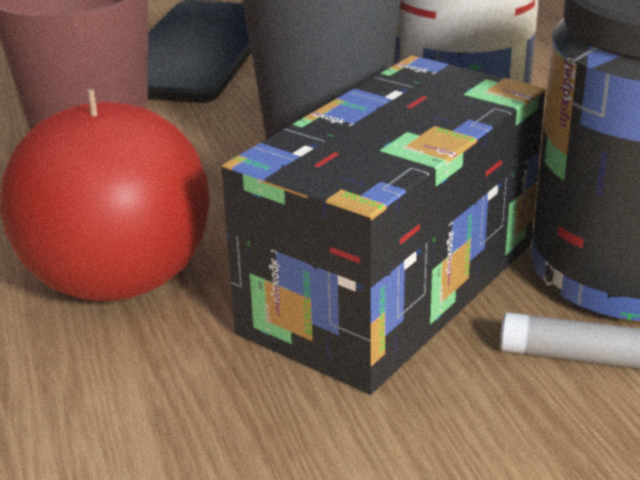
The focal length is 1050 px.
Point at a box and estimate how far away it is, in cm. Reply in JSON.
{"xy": [381, 216], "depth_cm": 34.6}
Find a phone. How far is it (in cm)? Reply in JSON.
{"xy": [196, 51], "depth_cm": 65.1}
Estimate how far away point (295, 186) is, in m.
0.36
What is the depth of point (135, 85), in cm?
49.8
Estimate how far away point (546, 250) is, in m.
0.42
